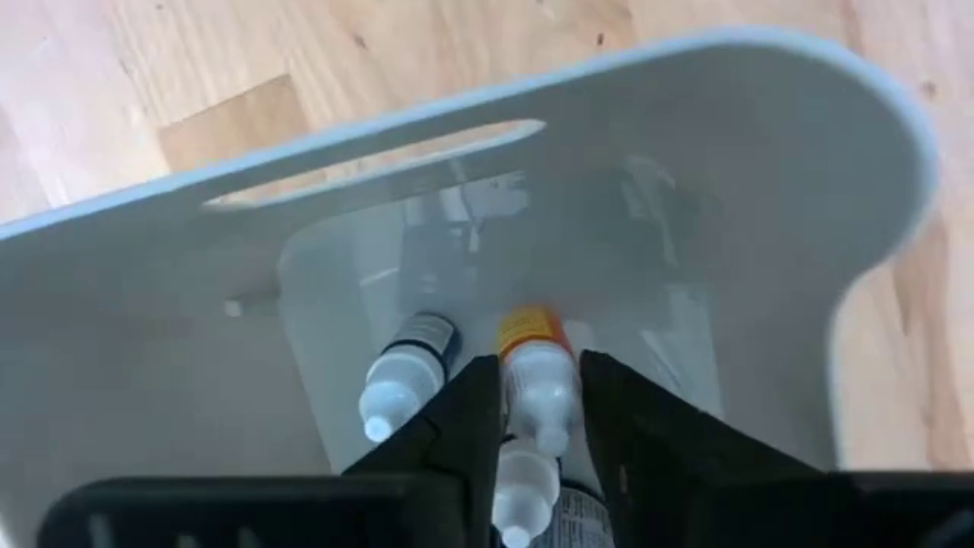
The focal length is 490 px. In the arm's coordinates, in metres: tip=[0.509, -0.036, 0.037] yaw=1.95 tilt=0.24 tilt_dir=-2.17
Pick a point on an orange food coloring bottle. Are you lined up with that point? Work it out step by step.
Orange food coloring bottle: pixel (533, 373)
Going straight down, the gripper lands at: (536, 364)
Error right in the image ~ 0.000 m
Error up in the image ~ 0.002 m
Image right, in the arm's axes = (cos(yaw), sin(yaw)) = (cos(1.95), sin(1.95)) = (-0.370, 0.929)
Image up, in the arm's axes = (-sin(yaw), cos(yaw)) = (-0.929, -0.370)
Move = error right * image right + error up * image up = 0.000 * (-0.370, 0.929) + 0.002 * (-0.929, -0.370) = (-0.002, -0.001) m
New position = tip + move = (0.509, -0.036) + (-0.002, -0.001) = (0.507, -0.037) m
Distance to move = sqrt((-0.002)**2 + (-0.001)**2) = 0.002 m
Lined up (within 0.02 m)? 0.002 < 0.02, so yes
